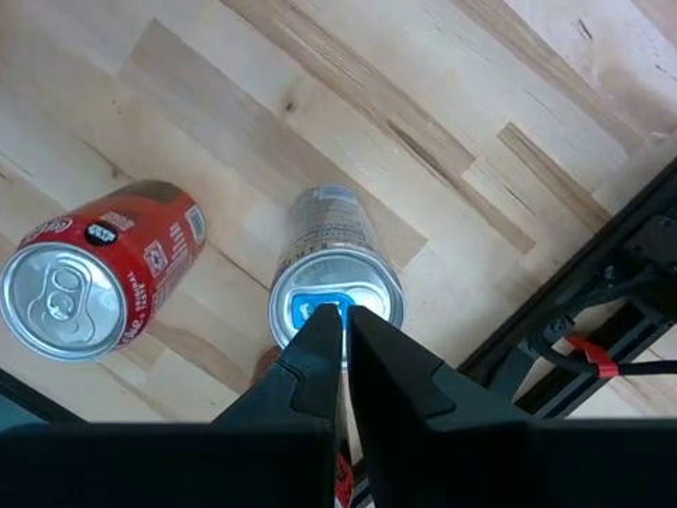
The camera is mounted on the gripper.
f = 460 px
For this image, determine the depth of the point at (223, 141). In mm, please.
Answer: 282
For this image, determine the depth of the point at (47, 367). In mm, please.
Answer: 333
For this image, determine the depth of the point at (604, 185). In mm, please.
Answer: 301
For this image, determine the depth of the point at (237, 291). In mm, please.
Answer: 316
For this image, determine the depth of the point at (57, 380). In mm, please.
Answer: 336
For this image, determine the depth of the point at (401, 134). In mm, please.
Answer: 285
